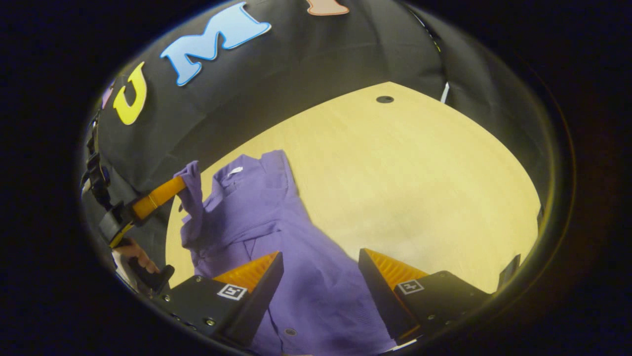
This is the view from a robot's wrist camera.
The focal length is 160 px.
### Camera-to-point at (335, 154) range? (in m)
0.323 meters

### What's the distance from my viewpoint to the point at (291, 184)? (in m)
0.295 meters

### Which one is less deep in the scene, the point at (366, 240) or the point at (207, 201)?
the point at (366, 240)

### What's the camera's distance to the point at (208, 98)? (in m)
0.348 meters

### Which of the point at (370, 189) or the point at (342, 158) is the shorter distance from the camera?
the point at (370, 189)

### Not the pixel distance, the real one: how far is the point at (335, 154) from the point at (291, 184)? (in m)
0.115 meters

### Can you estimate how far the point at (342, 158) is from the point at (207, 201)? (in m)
0.417 meters

